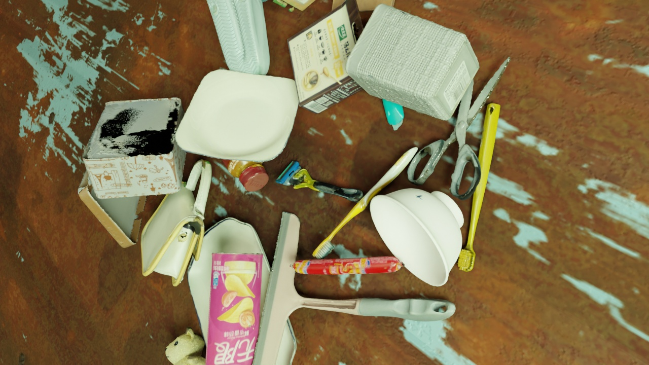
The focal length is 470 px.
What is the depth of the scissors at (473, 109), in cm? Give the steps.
Edge pixels: (508, 57), (462, 199)
Actual size parallel to the image plane ~ 17.0 cm
Apparent size = sqrt((508 - 462)**2 + (199 - 57)**2) = 149 px
Distance = focal length * actual size / apparent size = 470 * 17.0 / 149 = 53.6 cm
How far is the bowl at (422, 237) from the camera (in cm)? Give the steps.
Edge pixels: (434, 191), (434, 286)
Actual size parallel to the image plane ~ 10.4 cm
Apparent size = 286 - 191 = 95 px
Distance = focal length * actual size / apparent size = 470 * 10.4 / 95 = 51.5 cm
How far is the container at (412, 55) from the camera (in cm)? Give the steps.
Edge pixels: (356, 42), (470, 84)
Actual size parallel to the image plane ~ 14.0 cm
Apparent size = sqrt((470 - 356)**2 + (84 - 42)**2) = 121 px
Distance = focal length * actual size / apparent size = 470 * 14.0 / 121 = 54.4 cm
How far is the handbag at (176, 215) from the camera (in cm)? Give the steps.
Edge pixels: (200, 159), (174, 286)
Actual size parallel to the image plane ~ 20.3 cm
Apparent size = sqrt((200 - 174)**2 + (286 - 159)**2) = 130 px
Distance = focal length * actual size / apparent size = 470 * 20.3 / 130 = 73.4 cm
